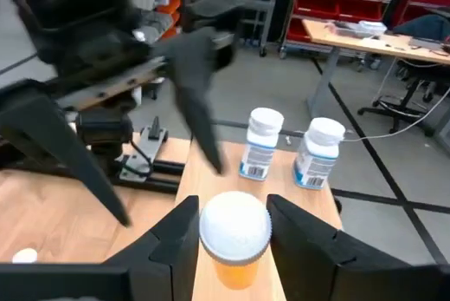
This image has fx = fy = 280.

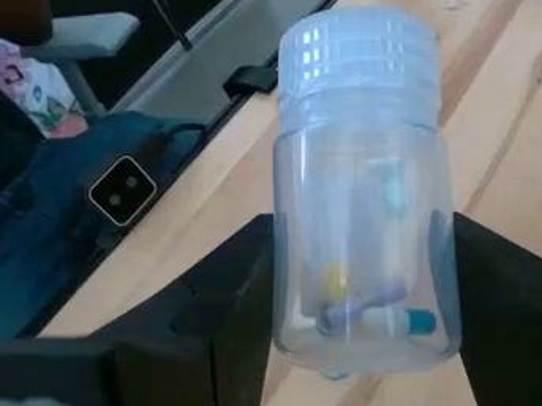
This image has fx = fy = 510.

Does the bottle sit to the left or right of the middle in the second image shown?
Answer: right
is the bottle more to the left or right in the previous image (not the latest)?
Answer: right
